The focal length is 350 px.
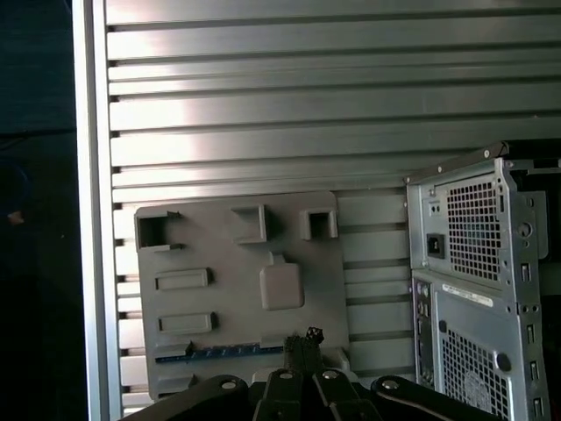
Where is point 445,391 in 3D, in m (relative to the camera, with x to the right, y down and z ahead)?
(0.151, 0.160, 0.311)

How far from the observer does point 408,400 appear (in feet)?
0.344

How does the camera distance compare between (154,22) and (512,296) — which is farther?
(154,22)

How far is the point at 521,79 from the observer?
390 mm

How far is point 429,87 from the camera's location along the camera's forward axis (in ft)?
1.273

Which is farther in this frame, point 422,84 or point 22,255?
point 22,255

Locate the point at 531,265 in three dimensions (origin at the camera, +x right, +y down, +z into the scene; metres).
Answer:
(0.157, 0.031, 0.213)

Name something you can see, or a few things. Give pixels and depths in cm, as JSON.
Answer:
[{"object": "holder plate", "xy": [236, 255], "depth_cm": 37.1}]

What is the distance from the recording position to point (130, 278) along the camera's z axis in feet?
1.241

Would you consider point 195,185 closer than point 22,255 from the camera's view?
Yes

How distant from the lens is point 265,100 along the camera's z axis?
1.261ft

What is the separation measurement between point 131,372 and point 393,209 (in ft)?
1.099

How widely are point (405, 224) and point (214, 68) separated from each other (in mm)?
273

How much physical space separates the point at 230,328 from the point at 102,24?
1.191ft

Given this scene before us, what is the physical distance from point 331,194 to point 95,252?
264 millimetres

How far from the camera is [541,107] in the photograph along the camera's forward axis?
15.34 inches

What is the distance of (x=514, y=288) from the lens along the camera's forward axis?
0.696ft

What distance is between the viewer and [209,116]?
15.07 inches
